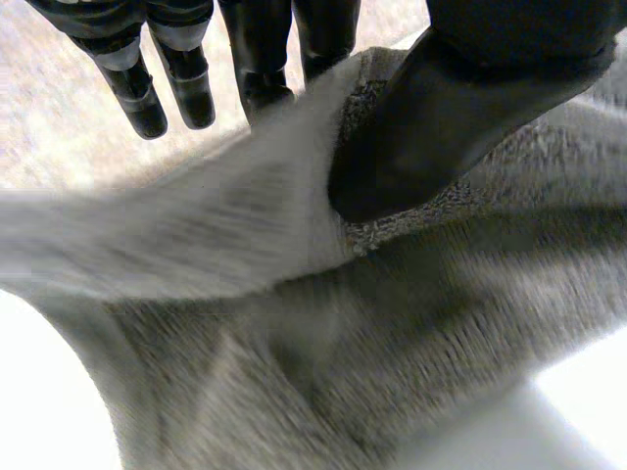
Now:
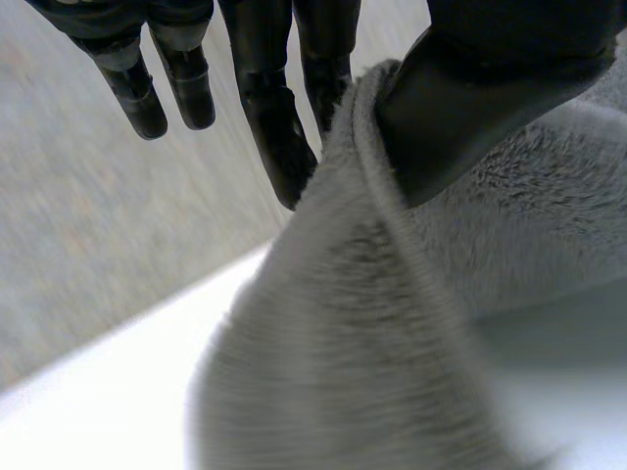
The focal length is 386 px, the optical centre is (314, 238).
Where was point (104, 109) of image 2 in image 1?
out of view
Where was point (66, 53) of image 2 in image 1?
out of view
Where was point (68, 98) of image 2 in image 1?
out of view
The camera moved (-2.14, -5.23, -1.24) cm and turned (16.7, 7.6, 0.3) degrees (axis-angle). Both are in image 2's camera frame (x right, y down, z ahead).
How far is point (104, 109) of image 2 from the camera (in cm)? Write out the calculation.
In image 1: out of view, so can't triangulate
Depth: about 57.1 cm
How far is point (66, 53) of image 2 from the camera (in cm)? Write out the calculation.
In image 1: out of view, so can't triangulate
Depth: about 54.2 cm
